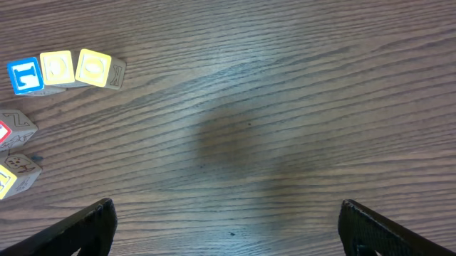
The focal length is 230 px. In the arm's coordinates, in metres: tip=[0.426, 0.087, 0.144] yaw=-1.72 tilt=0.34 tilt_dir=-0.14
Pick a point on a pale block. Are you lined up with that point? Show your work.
Pale block: at (18, 128)
Where the gripper would land: (227, 147)
Offset right in the image: about -0.208 m
Offset up in the image: about 0.021 m
Image right, in the arm's axes = (cos(yaw), sin(yaw)) = (cos(-1.72), sin(-1.72)) = (-0.149, -0.989)
Image up, in the arm's axes = (-sin(yaw), cos(yaw)) = (0.989, -0.149)
Move = offset right * image right + offset up * image up = -0.208 * (-0.149, -0.989) + 0.021 * (0.989, -0.149) = (0.052, 0.203) m
Target = tip + move = (0.426, 0.087) + (0.052, 0.203) = (0.478, 0.290) m
Length of the move = sqrt(0.052^2 + 0.203^2) = 0.210 m
Lined up (within 0.02 m)? 0.210 >= 0.02, so no
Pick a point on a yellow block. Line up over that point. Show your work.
Yellow block: at (94, 62)
Where the gripper would land: (227, 147)
Offset right in the image: about -0.121 m
Offset up in the image: about 0.082 m
Image right, in the arm's axes = (cos(yaw), sin(yaw)) = (cos(-1.72), sin(-1.72)) = (-0.149, -0.989)
Image up, in the arm's axes = (-sin(yaw), cos(yaw)) = (0.989, -0.149)
Move = offset right * image right + offset up * image up = -0.121 * (-0.149, -0.989) + 0.082 * (0.989, -0.149) = (0.099, 0.107) m
Target = tip + move = (0.426, 0.087) + (0.099, 0.107) = (0.525, 0.194) m
Length of the move = sqrt(0.099^2 + 0.107^2) = 0.146 m
Lined up before the move (within 0.02 m)? 0.146 >= 0.02, so no
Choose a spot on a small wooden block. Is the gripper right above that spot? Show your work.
Small wooden block: at (19, 171)
Where the gripper would land: (227, 147)
Offset right in the image: about -0.207 m
Offset up in the image: about -0.022 m
Image right, in the arm's axes = (cos(yaw), sin(yaw)) = (cos(-1.72), sin(-1.72)) = (-0.149, -0.989)
Image up, in the arm's axes = (-sin(yaw), cos(yaw)) = (0.989, -0.149)
Move = offset right * image right + offset up * image up = -0.207 * (-0.149, -0.989) + (-0.022) * (0.989, -0.149) = (0.009, 0.208) m
Target = tip + move = (0.426, 0.087) + (0.009, 0.208) = (0.435, 0.295) m
Length of the move = sqrt(0.009^2 + 0.208^2) = 0.208 m
Lined up (within 0.02 m)? 0.208 >= 0.02, so no
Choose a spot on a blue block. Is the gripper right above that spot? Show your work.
Blue block: at (24, 71)
Where the gripper would land: (227, 147)
Offset right in the image: about -0.188 m
Offset up in the image: about 0.075 m
Image right, in the arm's axes = (cos(yaw), sin(yaw)) = (cos(-1.72), sin(-1.72)) = (-0.149, -0.989)
Image up, in the arm's axes = (-sin(yaw), cos(yaw)) = (0.989, -0.149)
Move = offset right * image right + offset up * image up = -0.188 * (-0.149, -0.989) + 0.075 * (0.989, -0.149) = (0.102, 0.175) m
Target = tip + move = (0.426, 0.087) + (0.102, 0.175) = (0.528, 0.262) m
Length of the move = sqrt(0.102^2 + 0.175^2) = 0.203 m
Lined up (within 0.02 m)? 0.203 >= 0.02, so no
